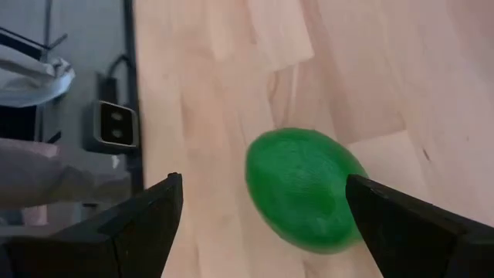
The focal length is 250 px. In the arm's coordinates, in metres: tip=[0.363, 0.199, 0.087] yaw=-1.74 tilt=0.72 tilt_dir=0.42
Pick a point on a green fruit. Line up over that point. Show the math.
Green fruit: at (301, 165)
Where the gripper would land: (290, 186)
Error right in the picture ≈ 0.006 m
Error up in the picture ≈ 0.012 m
Picture right, in the arm's axes = (cos(yaw), sin(yaw)) = (cos(-1.74), sin(-1.74)) = (-0.168, -0.986)
Picture up, in the arm's axes = (-sin(yaw), cos(yaw)) = (0.986, -0.168)
Move = error right * picture right + error up * picture up = 0.006 * (-0.168, -0.986) + 0.012 * (0.986, -0.168) = (0.011, -0.008) m
New position = tip + move = (0.363, 0.199) + (0.011, -0.008) = (0.374, 0.191) m
Length of the move = sqrt(0.011^2 + (-0.008)^2) = 0.014 m
Lined up to begin with (within 0.02 m)? 0.014 < 0.02, so yes
